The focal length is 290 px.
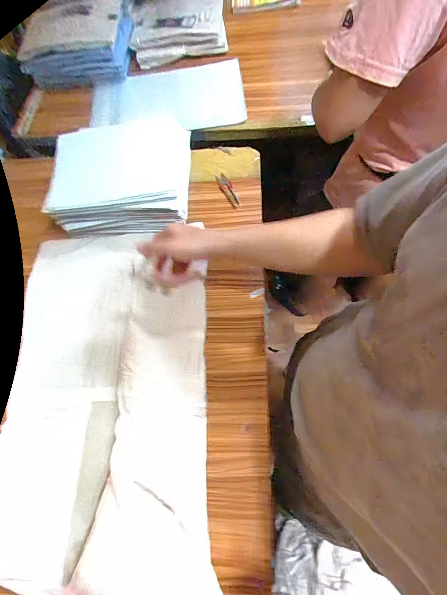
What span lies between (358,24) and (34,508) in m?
0.824

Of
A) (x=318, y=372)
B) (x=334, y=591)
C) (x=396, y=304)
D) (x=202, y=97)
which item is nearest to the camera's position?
(x=396, y=304)

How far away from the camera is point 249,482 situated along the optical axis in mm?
450

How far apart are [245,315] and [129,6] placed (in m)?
0.927

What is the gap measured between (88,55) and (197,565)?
1.057 m

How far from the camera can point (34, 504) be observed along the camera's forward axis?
1.511 ft

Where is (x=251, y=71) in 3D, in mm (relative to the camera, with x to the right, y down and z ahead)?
(76, -611, 782)

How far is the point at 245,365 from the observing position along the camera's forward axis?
1.690 feet

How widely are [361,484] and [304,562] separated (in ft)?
2.185

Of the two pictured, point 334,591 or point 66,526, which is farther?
point 334,591

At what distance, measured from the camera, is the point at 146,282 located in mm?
577

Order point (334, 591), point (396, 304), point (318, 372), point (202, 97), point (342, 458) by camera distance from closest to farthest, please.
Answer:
point (396, 304) → point (342, 458) → point (318, 372) → point (334, 591) → point (202, 97)

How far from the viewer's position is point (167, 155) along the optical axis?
652mm

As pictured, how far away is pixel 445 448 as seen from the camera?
0.168 meters

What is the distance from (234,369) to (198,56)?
843 mm

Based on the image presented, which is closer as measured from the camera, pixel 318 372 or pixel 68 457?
pixel 318 372

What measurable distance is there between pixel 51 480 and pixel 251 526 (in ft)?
1.078

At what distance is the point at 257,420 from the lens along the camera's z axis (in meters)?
0.481

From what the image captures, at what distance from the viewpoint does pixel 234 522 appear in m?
0.432

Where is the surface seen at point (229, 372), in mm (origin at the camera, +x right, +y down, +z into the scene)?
(11, 133, 513)

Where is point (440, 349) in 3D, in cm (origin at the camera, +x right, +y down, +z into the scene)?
(14.3, 3.4, 19.2)

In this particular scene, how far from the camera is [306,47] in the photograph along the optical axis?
2.646 feet

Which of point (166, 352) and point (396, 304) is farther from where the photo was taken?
point (166, 352)
